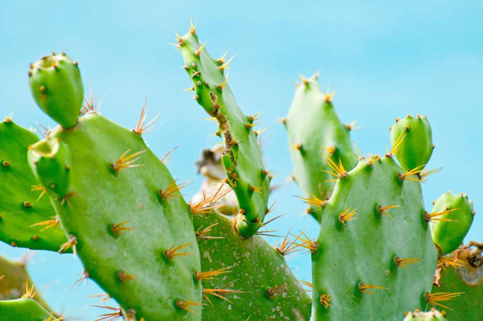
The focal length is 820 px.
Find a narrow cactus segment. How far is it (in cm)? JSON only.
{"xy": [230, 134], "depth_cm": 71.7}
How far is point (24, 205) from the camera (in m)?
0.75
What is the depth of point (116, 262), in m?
0.61
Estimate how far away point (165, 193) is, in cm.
65.1
